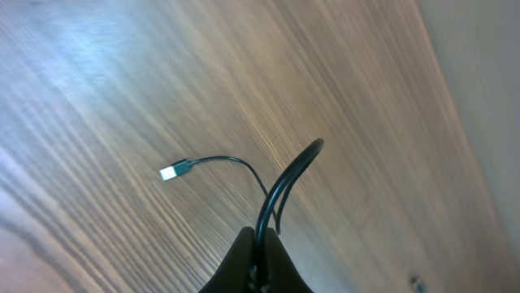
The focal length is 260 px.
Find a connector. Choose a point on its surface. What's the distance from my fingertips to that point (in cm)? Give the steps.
Where the fingertips would meet: at (257, 240), depth ≈ 9.5 cm
Connector: at (179, 168), depth ≈ 28.1 cm
Forward = object depth - fingertip depth = 28.1 - 9.5 = 18.6 cm
Right of the fingertips ≈ -8.5 cm
Down from the fingertips ≈ -1.2 cm
Straight-line distance = √(forward² + right² + down²) = √(18.6² + (-8.5)² + (-1.2)²) = 20.5 cm
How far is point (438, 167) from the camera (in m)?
0.49
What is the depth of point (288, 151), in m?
0.34
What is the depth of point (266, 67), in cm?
32.3
